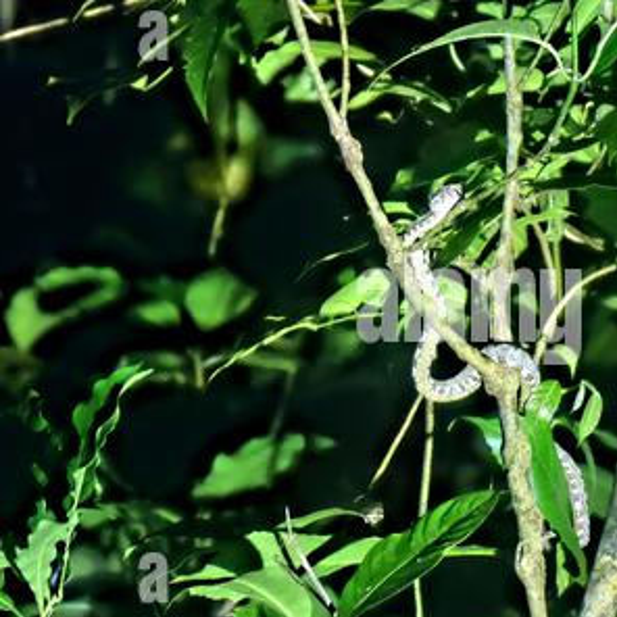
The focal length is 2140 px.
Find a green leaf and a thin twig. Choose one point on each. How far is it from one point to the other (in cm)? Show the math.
Green leaf: pixel (484, 34), depth ≈ 141.2 cm
Thin twig: pixel (507, 199), depth ≈ 145.9 cm
Difference across the image ≈ 10.7 cm
Depth difference = 145.9 - 141.2 = 4.7 cm
Straight-line distance = sqrt(difference across the image^2 + depth difference^2) = sqrt(10.7^2 + 4.7^2) = 11.7 cm
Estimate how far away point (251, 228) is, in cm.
223.5
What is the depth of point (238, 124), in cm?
214.3
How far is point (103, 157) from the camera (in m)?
2.32
